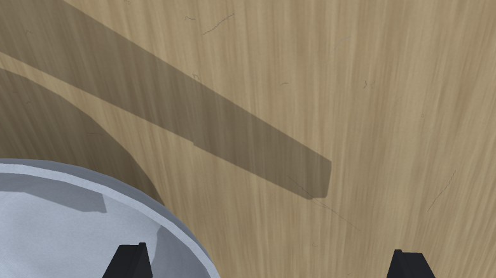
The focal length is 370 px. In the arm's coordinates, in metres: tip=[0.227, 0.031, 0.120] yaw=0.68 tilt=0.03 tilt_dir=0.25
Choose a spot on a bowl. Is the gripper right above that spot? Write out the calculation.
Bowl: at (81, 237)
Spot straight below the gripper: (266, 211)
Gap right in the picture ~ -0.074 m
Gap up in the picture ~ -0.011 m
Picture right, in the arm's axes = (cos(yaw), sin(yaw)) = (cos(0.68), sin(0.68)) = (0.778, 0.629)
Picture up, in the arm's axes = (-sin(yaw), cos(yaw)) = (-0.629, 0.778)
Move = gap right * picture right + gap up * picture up = -0.074 * (0.778, 0.629) + (-0.011) * (-0.629, 0.778) = (-0.051, -0.055) m
Goal = tip + move = (0.227, 0.031) + (-0.051, -0.055) = (0.176, -0.024) m
Length of the move = sqrt((-0.051)**2 + (-0.055)**2) = 0.075 m
Lined up (within 0.02 m)? 0.075 >= 0.02, so no
